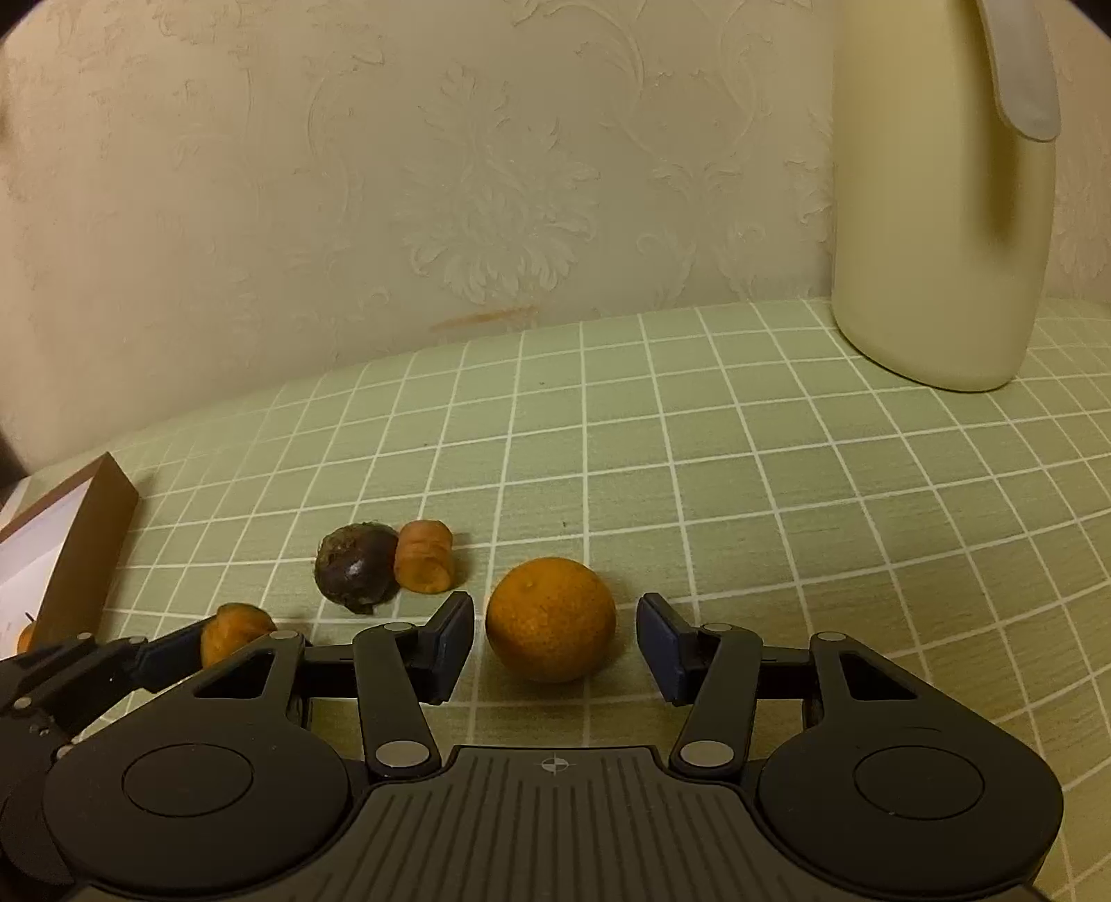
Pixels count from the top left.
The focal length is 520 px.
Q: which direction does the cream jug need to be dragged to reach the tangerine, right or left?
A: left
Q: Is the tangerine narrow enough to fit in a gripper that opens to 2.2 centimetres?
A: nope
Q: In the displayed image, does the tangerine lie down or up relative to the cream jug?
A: down
